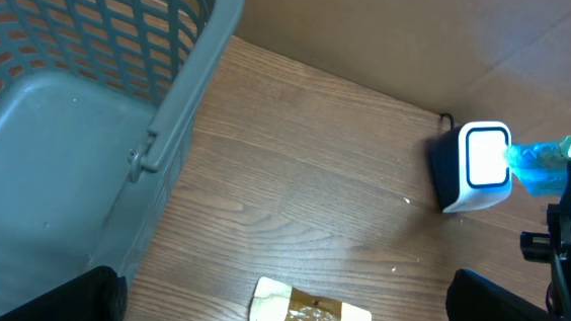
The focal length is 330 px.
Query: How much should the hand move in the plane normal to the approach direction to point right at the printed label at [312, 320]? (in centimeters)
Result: Right: 4.1 centimeters; down: 27.2 centimeters.
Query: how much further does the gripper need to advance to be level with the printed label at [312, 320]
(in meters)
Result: 0.211 meters.
